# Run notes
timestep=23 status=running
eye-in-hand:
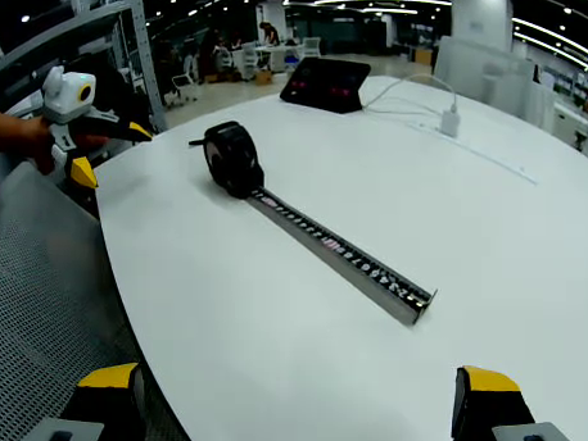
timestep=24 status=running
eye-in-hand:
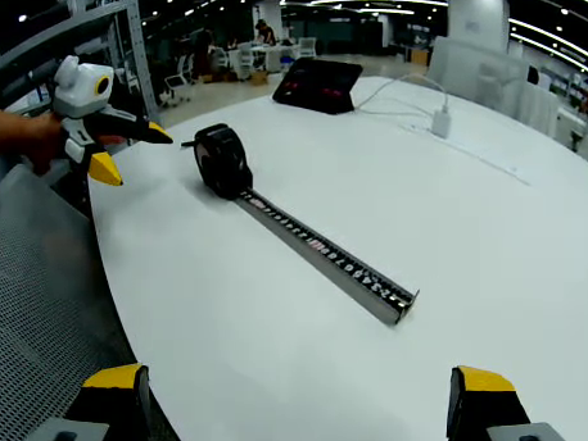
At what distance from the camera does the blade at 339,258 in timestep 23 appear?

0.233 m

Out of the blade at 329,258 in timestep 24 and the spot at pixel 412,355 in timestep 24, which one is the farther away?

The blade at 329,258 in timestep 24

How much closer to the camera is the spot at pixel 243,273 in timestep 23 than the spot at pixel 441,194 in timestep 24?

0.071 m

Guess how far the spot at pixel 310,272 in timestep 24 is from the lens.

0.229 m

